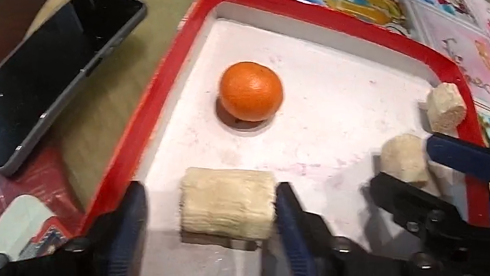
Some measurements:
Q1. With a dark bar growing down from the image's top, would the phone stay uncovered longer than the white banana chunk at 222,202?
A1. no

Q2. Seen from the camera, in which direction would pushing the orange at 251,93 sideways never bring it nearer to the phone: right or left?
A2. right

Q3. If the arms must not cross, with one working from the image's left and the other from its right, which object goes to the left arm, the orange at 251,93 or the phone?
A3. the phone

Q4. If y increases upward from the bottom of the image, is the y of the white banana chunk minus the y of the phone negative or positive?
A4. negative

